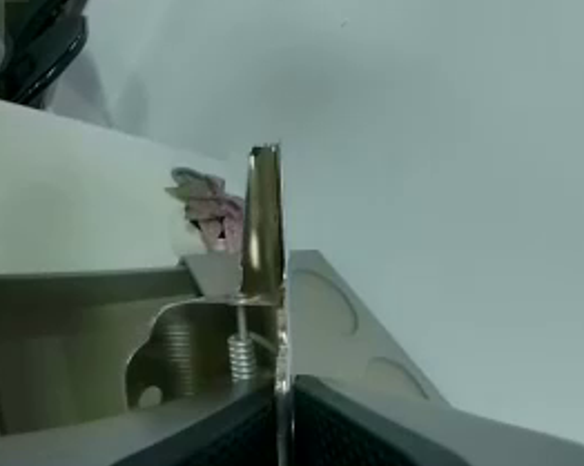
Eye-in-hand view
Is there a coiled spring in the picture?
Yes, a coiled metal spring is visible near the bottom.
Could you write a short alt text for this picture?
A shiny metal piece with a spring stands upright in front of a pale surface, with a crumpled pinkish item behind it.
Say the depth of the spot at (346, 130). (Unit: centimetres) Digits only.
41.1
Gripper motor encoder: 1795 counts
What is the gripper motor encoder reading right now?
The gripper motor encoder reads 1795 counts.
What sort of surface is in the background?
A plain, pale surface
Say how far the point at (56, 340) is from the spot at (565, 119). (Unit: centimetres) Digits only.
44.2
